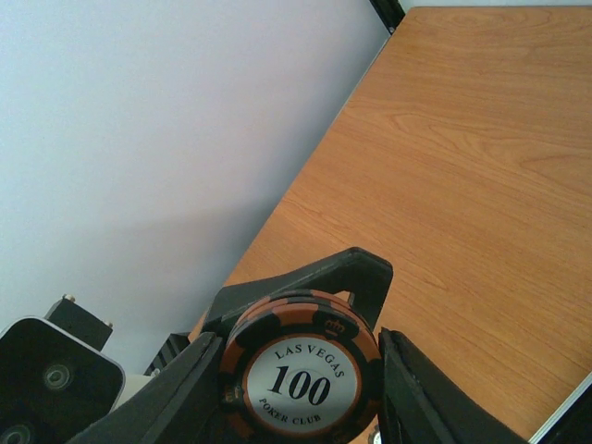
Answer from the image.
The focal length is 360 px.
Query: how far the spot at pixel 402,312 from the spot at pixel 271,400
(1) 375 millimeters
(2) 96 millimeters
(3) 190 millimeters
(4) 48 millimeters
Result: (1) 375 millimeters
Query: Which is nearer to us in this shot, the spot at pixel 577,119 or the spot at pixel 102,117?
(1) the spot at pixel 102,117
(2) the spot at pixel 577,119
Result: (2) the spot at pixel 577,119
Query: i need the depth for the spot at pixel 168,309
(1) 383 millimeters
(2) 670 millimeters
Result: (2) 670 millimeters
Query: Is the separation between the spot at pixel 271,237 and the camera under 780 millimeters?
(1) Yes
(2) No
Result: (1) Yes
